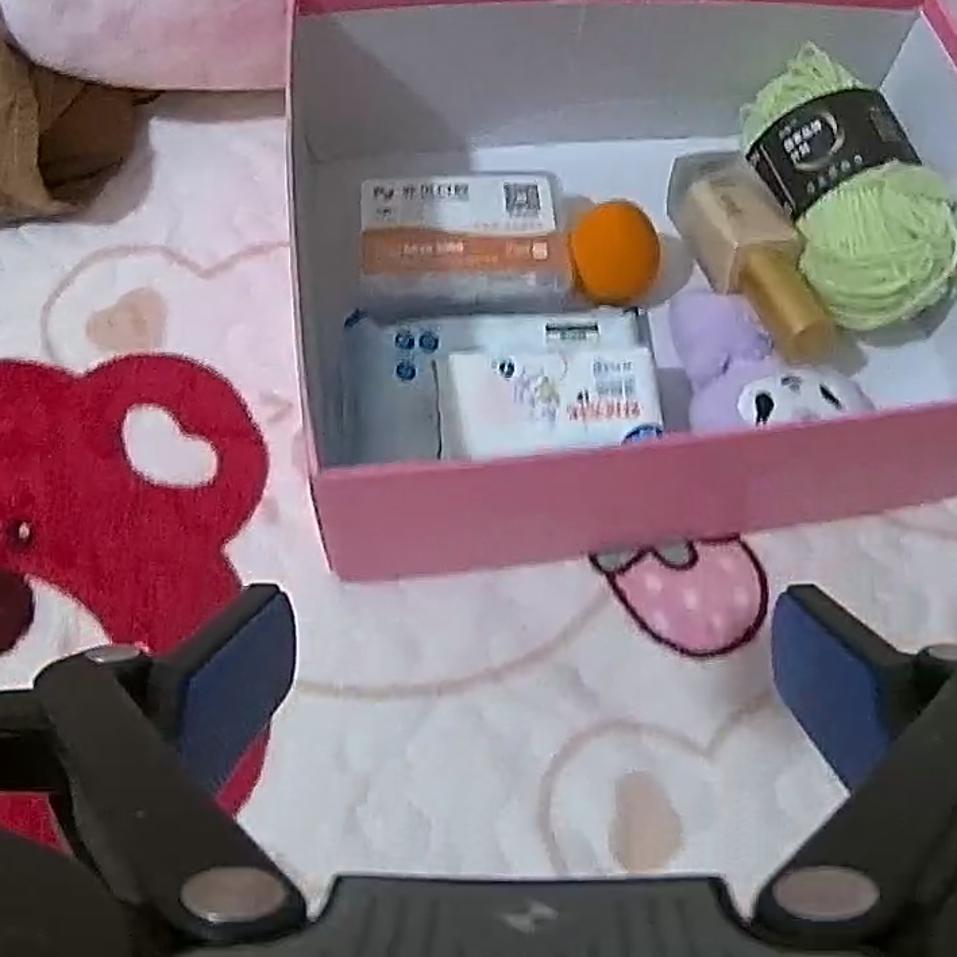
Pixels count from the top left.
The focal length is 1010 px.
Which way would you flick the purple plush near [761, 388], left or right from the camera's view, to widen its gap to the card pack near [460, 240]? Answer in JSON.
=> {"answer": "right"}
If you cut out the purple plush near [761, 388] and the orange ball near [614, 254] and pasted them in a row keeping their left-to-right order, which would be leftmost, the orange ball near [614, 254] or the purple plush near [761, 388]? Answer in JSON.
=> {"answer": "the orange ball"}
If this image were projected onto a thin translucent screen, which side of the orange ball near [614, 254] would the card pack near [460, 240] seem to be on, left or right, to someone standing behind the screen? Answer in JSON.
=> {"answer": "right"}
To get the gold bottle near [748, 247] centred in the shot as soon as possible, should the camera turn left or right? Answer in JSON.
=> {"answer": "right"}
